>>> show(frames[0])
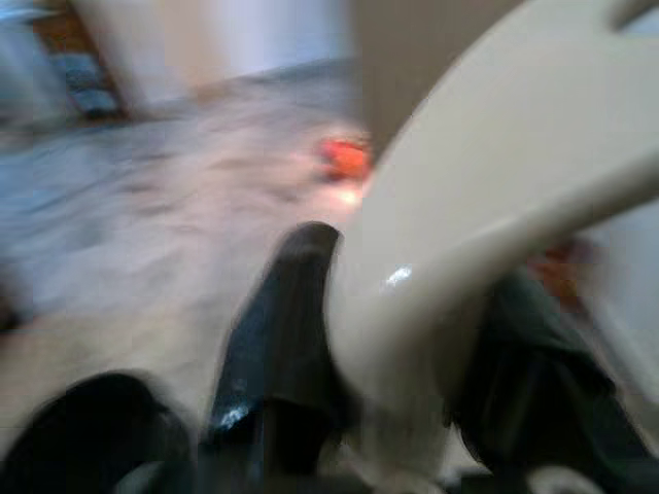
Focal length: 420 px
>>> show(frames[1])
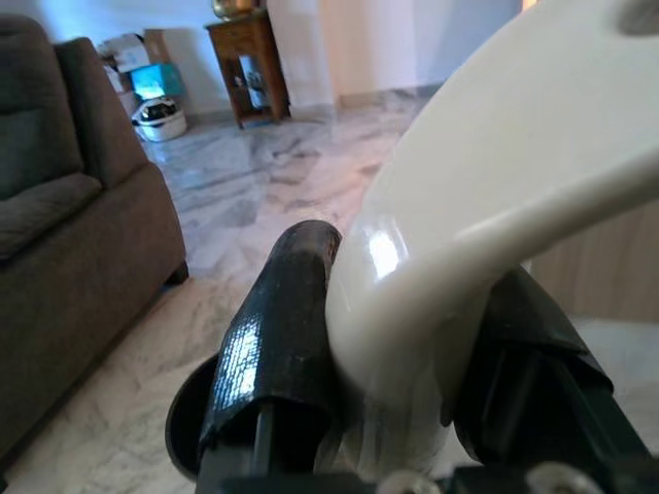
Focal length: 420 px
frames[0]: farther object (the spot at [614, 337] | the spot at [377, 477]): The spot at [614, 337].
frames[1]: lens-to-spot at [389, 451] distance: 7.1 cm.
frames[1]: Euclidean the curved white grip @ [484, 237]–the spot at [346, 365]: 2.6 cm.
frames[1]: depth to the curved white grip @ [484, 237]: 5.5 cm.
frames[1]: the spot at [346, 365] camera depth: 6.0 cm.
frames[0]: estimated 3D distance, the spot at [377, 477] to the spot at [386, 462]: 0.4 cm.
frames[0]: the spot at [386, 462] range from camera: 7.0 cm.
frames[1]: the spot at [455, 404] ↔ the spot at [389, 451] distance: 1.4 cm.
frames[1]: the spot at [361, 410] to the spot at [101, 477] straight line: 113.6 cm.
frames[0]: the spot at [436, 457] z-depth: 7.3 cm.
